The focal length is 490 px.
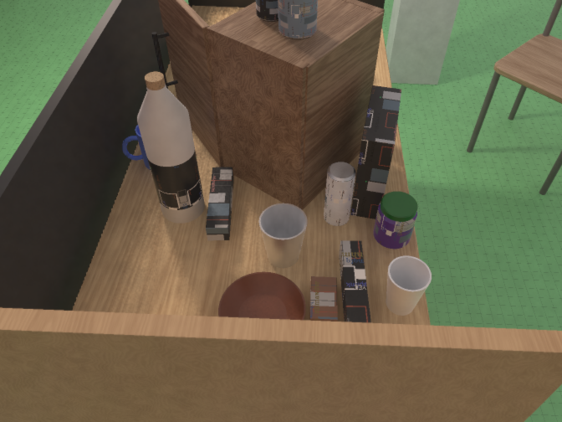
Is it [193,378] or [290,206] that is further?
[290,206]

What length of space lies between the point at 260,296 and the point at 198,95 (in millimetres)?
449

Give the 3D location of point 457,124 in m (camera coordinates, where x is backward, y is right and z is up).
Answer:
(-2.464, 0.894, 0.440)

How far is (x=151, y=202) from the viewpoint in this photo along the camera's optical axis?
104.5cm

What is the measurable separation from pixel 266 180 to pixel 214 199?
0.116 metres

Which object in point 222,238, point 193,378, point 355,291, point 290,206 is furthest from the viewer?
point 222,238

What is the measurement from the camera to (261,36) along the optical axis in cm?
84.5

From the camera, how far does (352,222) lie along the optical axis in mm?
1004

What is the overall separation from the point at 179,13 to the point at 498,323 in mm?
1447

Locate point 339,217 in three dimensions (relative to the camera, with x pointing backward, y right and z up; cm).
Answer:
(-97.1, 11.7, -1.2)

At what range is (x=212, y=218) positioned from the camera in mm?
961

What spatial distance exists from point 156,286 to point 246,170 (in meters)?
0.311

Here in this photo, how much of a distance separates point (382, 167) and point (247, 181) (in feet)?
1.038

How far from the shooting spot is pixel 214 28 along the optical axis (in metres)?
0.863

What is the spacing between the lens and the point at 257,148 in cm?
98.3

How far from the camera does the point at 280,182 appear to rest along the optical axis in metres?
1.003

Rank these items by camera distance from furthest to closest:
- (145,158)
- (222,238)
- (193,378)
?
(145,158), (222,238), (193,378)

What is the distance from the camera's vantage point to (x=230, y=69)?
2.920 feet

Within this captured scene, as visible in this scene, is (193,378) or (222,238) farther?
(222,238)

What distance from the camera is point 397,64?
2619mm

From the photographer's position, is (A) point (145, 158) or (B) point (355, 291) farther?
(A) point (145, 158)

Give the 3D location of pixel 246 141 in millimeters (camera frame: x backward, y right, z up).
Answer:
(-991, -70, 140)

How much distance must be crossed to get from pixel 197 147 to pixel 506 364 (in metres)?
0.890
